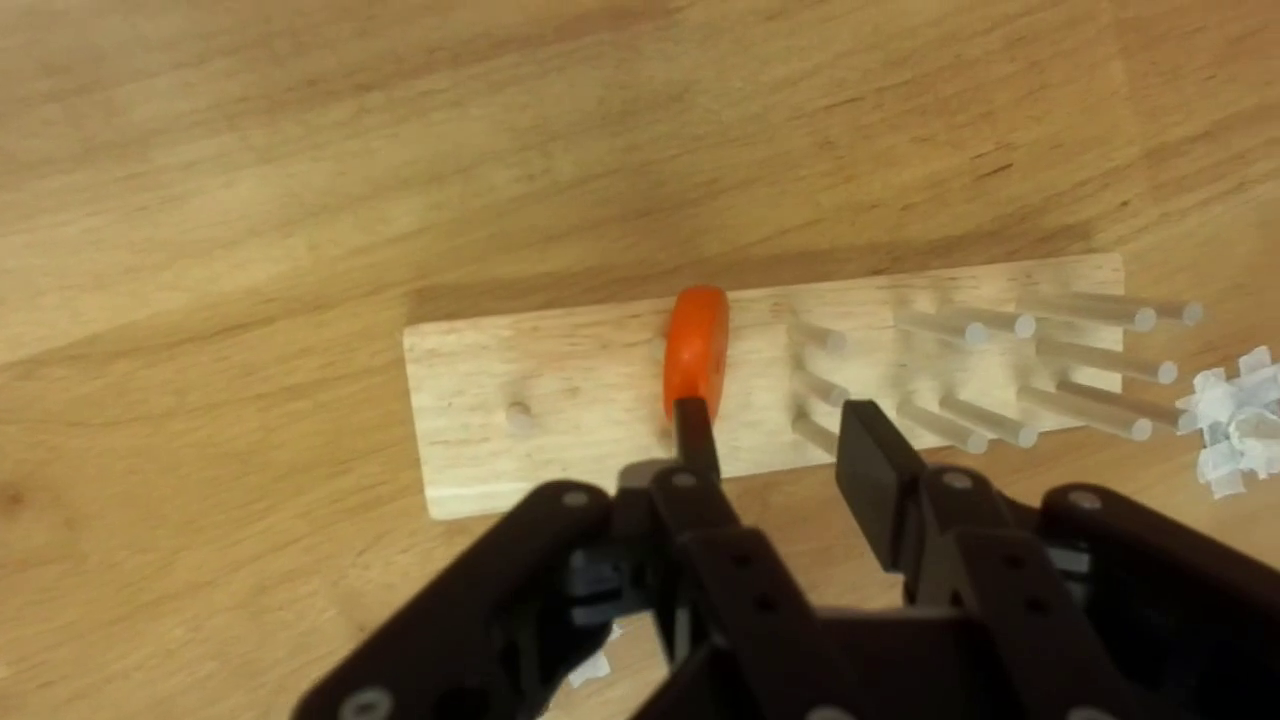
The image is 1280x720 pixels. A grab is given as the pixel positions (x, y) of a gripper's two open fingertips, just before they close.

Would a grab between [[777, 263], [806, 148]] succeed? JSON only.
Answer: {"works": false, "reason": "misses"}

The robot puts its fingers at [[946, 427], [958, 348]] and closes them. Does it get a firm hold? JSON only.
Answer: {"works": false, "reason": "finger_hits_object"}

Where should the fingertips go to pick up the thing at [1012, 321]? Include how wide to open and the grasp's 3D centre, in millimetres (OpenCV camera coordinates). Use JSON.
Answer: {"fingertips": [[942, 270], [945, 372]], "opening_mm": 29, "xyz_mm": [84, -12, 206]}

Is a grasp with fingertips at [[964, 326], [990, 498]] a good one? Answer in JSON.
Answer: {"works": false, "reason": "blocked"}

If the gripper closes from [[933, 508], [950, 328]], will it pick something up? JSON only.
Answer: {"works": false, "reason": "blocked"}

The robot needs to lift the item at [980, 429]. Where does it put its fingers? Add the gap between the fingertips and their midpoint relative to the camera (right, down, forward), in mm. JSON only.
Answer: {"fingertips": [[949, 367], [949, 472]], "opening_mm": 31, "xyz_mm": [88, 16, 211]}

